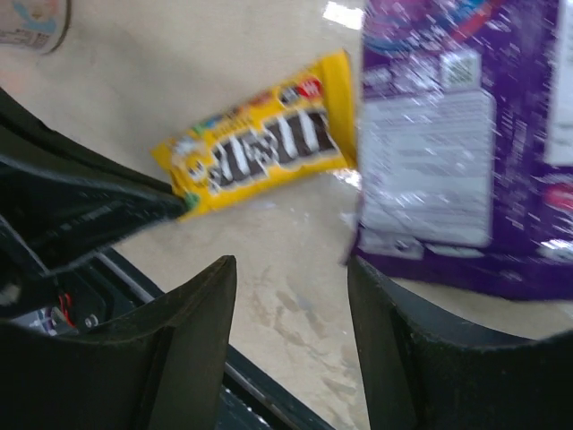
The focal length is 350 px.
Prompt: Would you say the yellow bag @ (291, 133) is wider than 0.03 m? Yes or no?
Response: Yes.

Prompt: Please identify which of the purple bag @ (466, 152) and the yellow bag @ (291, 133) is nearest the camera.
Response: The purple bag.

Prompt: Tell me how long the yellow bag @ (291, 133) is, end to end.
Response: 0.114 m.

